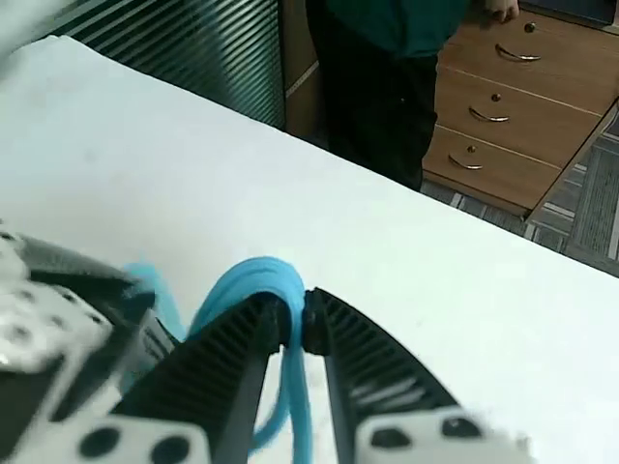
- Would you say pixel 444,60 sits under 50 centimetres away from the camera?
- no
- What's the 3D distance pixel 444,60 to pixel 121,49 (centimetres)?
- 82 centimetres
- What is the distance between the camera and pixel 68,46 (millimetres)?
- 615 millimetres
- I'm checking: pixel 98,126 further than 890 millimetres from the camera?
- no
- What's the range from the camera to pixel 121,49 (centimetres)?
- 77 centimetres
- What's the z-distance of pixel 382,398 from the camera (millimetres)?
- 88 millimetres
